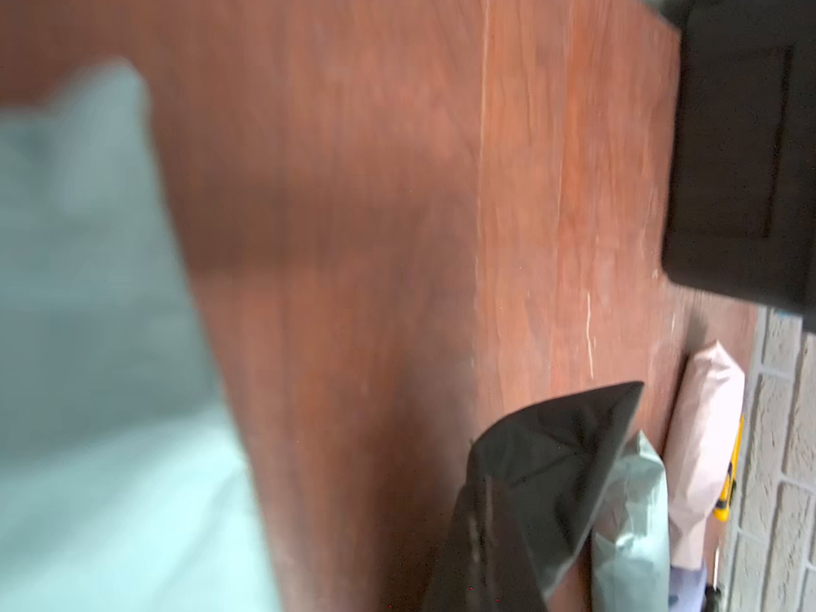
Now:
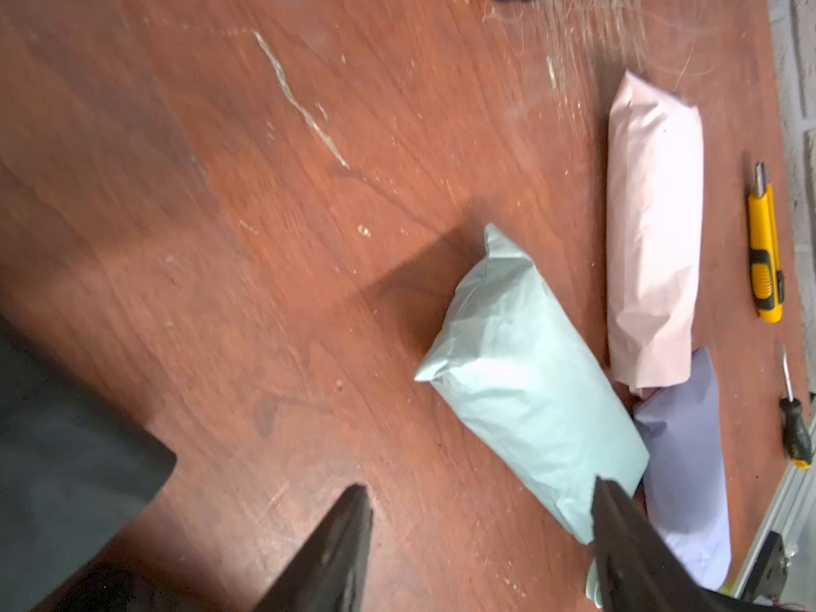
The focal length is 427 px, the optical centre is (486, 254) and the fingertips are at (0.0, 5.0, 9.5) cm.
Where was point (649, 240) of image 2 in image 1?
[702, 457]
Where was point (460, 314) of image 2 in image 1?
[629, 497]
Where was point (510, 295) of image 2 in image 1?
[655, 491]
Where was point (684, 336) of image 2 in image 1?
[701, 533]
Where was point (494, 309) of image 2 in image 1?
[649, 499]
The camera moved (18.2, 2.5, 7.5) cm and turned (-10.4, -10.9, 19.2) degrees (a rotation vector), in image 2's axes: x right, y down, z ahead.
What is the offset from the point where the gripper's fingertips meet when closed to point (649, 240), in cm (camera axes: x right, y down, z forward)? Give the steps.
In image 1: (702, 457)
Lens distortion: small
With the camera's turn undone = (702, 457) rotated by (10.4, 10.9, -19.2) degrees = (848, 290)
Disparity in x = 848 − 649 = 199 px
Pixels from centre = 848 − 486 = 362 px
Depth = (focal length × move right − pixels from centre × move ahead) ÷ disparity = (427 × 18.2 − 362 × 7.5) ÷ 199 = (7771.4 − 2715) ÷ 199 = 5056.4 ÷ 199 = 25.4 cm
Right of the camera = (x − centre x) × depth ÷ focal length = (649 − 486) × 25.4 ÷ 427 = 9.7 cm
Down from the camera = (y − centre y) × depth ÷ focal length = (240 − 254) × 25.4 ÷ 427 = -0.8 cm
From the fingertips = (right, down, depth) − fingertips = (9.7, -0.8, 25.4) − (0.0, 5.0, 9.5) = (9.7, -5.8, 15.9) cm
Between the fingers? no
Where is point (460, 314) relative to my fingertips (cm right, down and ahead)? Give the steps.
In image 1: (629, 497)
Lens distortion: small
With the camera's turn undone = (629, 497) rotated by (10.4, 10.9, -19.2) degrees = (774, 349)
Disparity in x = 774 − 460 = 314 px
Pixels from centre = 774 − 486 = 288 px
Depth = (focal length × move right − pixels from centre × move ahead) ÷ disparity = (427 × 18.2 − 288 × 7.5) ÷ 314 = (7771.4 − 2160) ÷ 314 = 5611.4 ÷ 314 = 17.9 cm
Right of the camera = (x − centre x) × depth ÷ focal length = (460 − 486) × 17.9 ÷ 427 = -1.1 cm
Down from the camera = (y − centre y) × depth ÷ focal length = (314 − 254) × 17.9 ÷ 427 = 2.5 cm
From the fingertips = (right, down, depth) − fingertips = (-1.1, 2.5, 17.9) − (0.0, 5.0, 9.5) = (-1.1, -2.5, 8.4) cm
Between the fingers? no
